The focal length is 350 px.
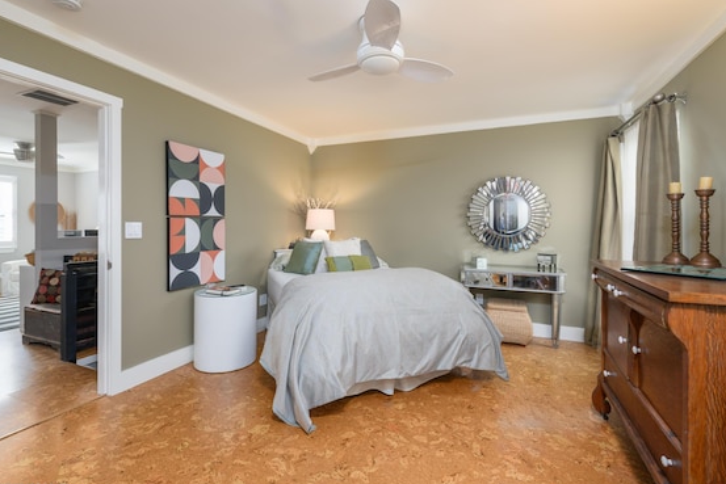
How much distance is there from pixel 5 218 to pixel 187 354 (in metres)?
5.80

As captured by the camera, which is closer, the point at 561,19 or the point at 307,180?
the point at 561,19

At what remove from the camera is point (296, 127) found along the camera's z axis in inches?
169

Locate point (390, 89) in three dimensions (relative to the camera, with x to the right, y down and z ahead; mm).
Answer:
(245, -1362, 3118)

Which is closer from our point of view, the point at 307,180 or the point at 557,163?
the point at 557,163

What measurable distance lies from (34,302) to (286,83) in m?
3.30

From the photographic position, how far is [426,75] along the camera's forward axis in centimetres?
220

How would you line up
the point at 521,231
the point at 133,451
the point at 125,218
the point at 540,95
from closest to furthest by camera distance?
the point at 133,451 < the point at 125,218 < the point at 540,95 < the point at 521,231

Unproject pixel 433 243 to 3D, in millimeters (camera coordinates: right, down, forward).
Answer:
(856, 12, 4266)

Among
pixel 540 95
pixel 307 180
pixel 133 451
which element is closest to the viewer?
pixel 133 451

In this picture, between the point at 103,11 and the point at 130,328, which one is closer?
the point at 103,11

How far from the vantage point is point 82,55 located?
226 cm

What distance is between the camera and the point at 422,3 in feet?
6.30

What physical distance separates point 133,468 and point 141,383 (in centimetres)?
106

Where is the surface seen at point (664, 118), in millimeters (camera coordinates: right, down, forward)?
(2068, -848, 2429)

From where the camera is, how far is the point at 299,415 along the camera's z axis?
2026 millimetres

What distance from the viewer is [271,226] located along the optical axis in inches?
161

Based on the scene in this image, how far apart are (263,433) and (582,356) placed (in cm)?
290

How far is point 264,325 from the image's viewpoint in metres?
3.97

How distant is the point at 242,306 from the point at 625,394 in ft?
8.49

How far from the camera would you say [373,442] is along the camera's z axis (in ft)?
6.47

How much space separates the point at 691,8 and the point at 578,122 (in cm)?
174

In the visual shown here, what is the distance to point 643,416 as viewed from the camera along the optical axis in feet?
5.06
